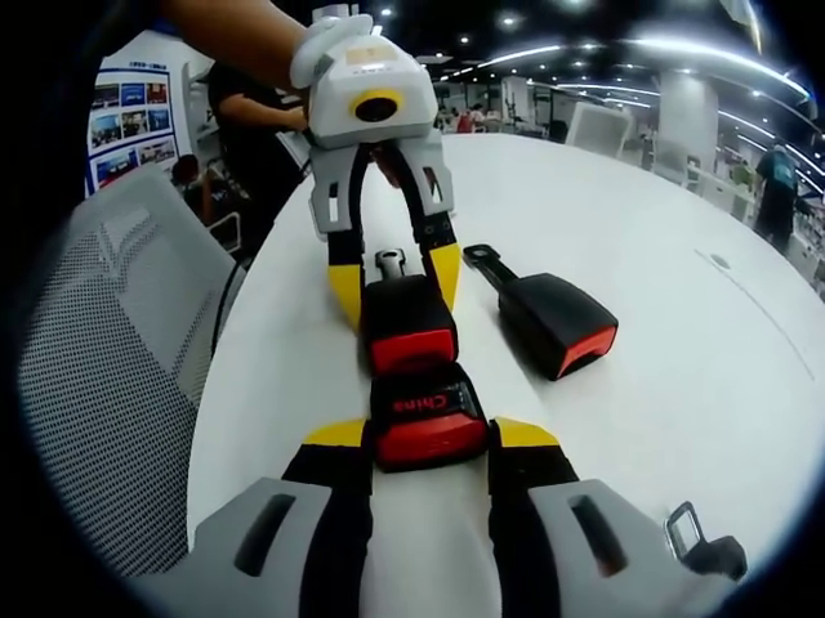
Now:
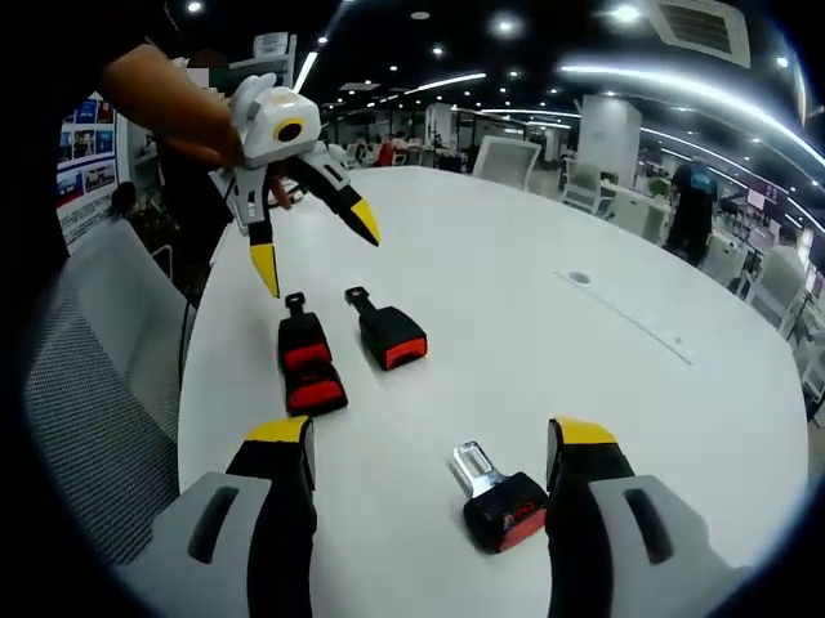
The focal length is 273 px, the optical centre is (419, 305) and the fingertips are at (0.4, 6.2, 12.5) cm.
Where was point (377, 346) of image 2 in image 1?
[545, 343]
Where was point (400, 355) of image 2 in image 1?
[579, 356]
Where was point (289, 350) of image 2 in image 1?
[382, 337]
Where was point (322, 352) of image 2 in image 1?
[446, 345]
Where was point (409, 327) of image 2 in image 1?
[593, 310]
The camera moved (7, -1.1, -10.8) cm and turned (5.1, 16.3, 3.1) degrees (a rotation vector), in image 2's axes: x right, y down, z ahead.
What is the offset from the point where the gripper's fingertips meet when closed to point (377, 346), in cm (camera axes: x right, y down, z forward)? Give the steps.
Same point in image 1: (545, 343)
Lens distortion: too large to triangulate
Estimated depth ~ 25.6 cm
Right of the camera ~ -4.0 cm
Down from the camera ~ 4.0 cm
Offset = (right, down, depth) - fingertips = (-4.0, 4.0, 25.6) - (0.4, 6.2, 12.5) = (-4.4, -2.2, 13.1) cm
If I closed now, would that point be between the fingertips? no
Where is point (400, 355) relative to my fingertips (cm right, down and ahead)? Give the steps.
Same point in image 1: (579, 356)
Lens distortion: too large to triangulate
Estimated depth ~ 25.7 cm
Right of the camera = (x - centre x) * depth / focal length = (400 - 419) * 25.7 / 273 = -1.8 cm
Down from the camera = (y - centre y) * depth / focal length = (355 - 305) * 25.7 / 273 = 4.7 cm
Offset = (right, down, depth) - fingertips = (-1.8, 4.7, 25.7) - (0.4, 6.2, 12.5) = (-2.2, -1.5, 13.2) cm
If I closed now, would that point be between the fingertips? no
